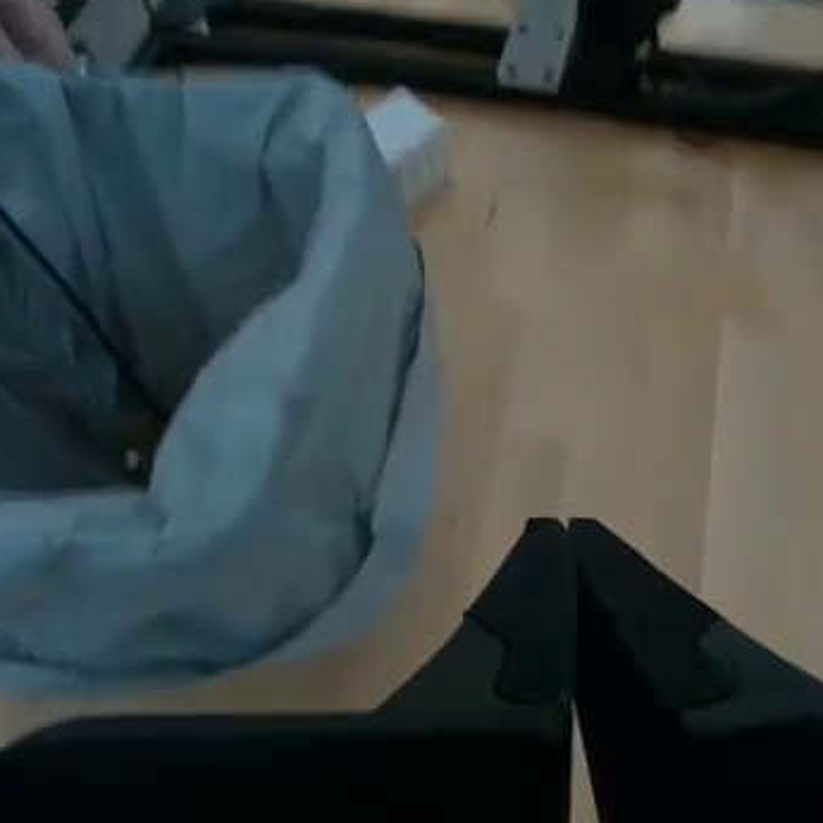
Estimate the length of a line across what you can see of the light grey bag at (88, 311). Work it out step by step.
Actual size ~ 23.0 cm
Endpoints: (88, 79), (88, 690)
Size in pixels = 690 - 79 = 611 px
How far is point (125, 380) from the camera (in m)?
0.383
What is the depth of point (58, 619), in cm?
22.4
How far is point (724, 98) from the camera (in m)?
0.594
